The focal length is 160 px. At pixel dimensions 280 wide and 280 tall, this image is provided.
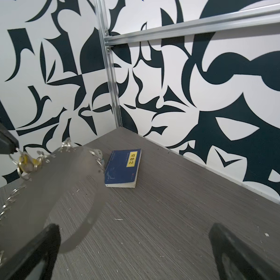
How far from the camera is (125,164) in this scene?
1.954ft

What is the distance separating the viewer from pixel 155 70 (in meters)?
0.62

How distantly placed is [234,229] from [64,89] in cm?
77.2

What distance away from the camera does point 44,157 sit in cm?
20.2

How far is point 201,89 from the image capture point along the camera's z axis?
513mm

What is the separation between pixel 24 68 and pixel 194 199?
2.411ft

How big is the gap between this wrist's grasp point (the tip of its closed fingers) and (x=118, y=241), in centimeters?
34.4

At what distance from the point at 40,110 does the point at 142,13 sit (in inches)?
21.09

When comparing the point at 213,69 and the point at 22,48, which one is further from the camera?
the point at 22,48

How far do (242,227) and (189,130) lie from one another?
32.6cm

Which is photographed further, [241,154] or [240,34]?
[241,154]

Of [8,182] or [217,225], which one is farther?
[8,182]

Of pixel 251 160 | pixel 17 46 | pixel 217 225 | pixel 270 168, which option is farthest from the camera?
pixel 17 46

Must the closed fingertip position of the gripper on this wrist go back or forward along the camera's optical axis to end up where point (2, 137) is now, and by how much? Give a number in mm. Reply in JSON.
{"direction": "forward", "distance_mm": 77}

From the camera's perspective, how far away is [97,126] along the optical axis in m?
0.87

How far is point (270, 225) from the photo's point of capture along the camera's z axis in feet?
1.26

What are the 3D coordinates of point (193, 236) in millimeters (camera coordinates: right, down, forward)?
(127, 218, 378)

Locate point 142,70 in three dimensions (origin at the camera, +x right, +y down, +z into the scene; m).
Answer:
(0.009, -0.274, 0.664)

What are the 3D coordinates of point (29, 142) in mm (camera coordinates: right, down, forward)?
(-481, 9, 667)

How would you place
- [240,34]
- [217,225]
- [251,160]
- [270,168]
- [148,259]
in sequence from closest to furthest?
[217,225] → [148,259] → [240,34] → [270,168] → [251,160]

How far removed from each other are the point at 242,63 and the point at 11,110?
78.2 centimetres

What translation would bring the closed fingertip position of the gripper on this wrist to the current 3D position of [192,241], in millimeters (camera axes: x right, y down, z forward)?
(126, 171, 275)

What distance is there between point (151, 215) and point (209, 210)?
15.7cm

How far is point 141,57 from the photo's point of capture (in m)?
0.64

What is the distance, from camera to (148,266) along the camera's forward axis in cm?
33.4

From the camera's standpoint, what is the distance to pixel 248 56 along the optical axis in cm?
39.4

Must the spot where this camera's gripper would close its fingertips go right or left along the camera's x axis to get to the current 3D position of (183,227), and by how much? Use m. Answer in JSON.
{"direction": "right", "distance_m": 0.112}
